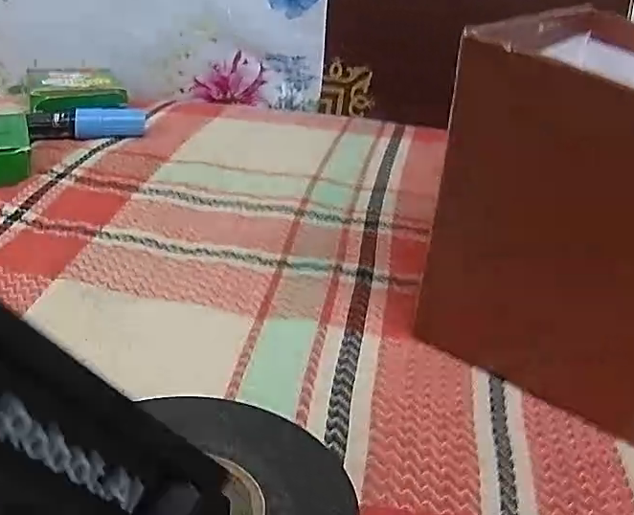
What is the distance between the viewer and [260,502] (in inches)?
4.91

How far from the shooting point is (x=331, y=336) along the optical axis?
0.23 m

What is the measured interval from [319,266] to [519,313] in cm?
8.9

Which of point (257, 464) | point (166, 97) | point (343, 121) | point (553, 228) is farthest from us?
point (166, 97)

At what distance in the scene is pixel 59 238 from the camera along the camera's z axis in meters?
0.27

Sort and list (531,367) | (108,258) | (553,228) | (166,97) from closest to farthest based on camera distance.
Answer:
1. (553,228)
2. (531,367)
3. (108,258)
4. (166,97)

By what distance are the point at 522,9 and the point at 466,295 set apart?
0.959ft

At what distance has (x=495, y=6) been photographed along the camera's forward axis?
433 mm

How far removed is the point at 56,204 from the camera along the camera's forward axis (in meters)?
0.30

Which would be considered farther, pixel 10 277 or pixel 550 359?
pixel 10 277

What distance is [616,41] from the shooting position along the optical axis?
12.18 inches

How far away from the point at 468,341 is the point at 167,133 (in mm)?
231

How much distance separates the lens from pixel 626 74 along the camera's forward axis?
312mm

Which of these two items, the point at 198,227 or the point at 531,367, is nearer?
the point at 531,367

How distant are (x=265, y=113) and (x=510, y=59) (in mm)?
276

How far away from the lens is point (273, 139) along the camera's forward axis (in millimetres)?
394

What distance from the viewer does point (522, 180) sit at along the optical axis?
190mm

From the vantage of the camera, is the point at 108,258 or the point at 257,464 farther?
the point at 108,258

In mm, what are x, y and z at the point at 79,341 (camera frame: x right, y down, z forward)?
(-73, 25, 210)

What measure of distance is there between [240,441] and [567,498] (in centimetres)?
9.4

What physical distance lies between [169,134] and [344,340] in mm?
206

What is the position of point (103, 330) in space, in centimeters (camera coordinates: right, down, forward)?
(-6.7, 2.2, 21.6)

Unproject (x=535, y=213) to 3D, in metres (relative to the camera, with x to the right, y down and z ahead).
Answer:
(0.061, -0.013, 0.192)
